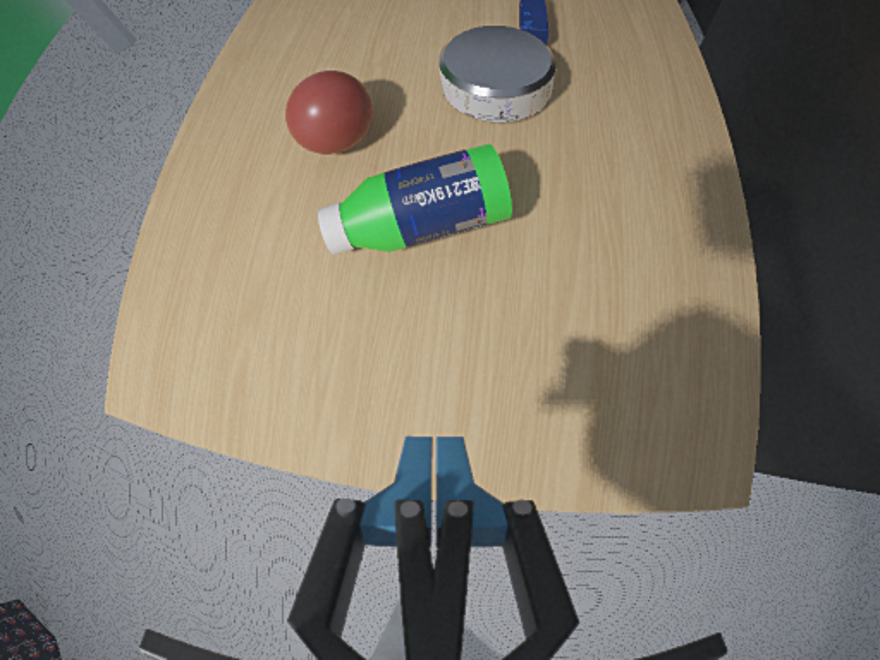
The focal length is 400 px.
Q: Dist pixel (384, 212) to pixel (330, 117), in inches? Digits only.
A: 3.2
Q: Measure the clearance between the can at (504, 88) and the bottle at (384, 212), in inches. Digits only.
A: 1.7
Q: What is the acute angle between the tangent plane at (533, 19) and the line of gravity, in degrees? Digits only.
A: 89
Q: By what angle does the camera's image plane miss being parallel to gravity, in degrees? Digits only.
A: 78
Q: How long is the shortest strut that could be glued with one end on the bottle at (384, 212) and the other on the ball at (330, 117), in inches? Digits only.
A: 1.6
